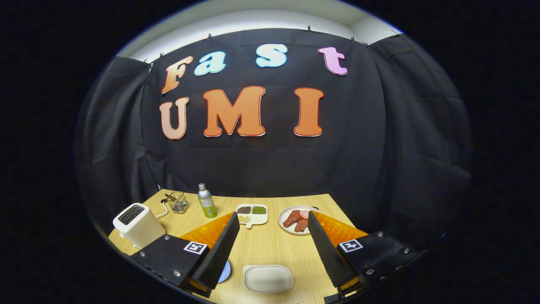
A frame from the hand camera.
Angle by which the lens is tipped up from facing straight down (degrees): 77
